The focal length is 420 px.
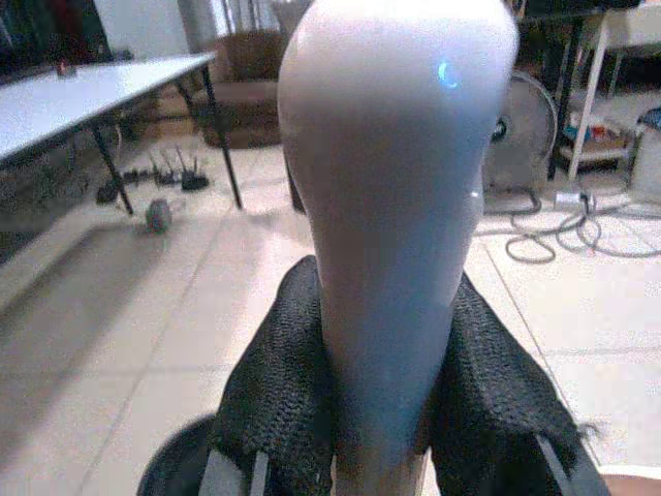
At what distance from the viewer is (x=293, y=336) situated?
0.204ft

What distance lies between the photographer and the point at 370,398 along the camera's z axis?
0.204 feet

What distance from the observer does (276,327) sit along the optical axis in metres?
0.064

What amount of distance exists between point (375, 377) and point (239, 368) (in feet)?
0.066

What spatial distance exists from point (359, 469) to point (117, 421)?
106.3cm

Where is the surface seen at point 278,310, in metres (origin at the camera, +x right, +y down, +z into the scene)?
(-0.009, 0.010, 0.068)

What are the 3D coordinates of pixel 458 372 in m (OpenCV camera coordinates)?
(0.018, 0.018, 0.062)

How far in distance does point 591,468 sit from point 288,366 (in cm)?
4.2

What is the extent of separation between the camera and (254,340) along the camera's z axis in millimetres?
66

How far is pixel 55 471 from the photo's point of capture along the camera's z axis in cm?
86.6

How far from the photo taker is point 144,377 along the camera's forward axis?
104.4cm

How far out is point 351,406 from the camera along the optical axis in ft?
0.212

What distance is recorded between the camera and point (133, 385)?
102.5cm

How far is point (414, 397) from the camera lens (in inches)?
2.46

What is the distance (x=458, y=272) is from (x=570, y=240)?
1.499m

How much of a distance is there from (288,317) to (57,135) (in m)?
0.881

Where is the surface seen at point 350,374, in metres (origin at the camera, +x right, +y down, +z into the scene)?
(0.002, 0.018, 0.062)
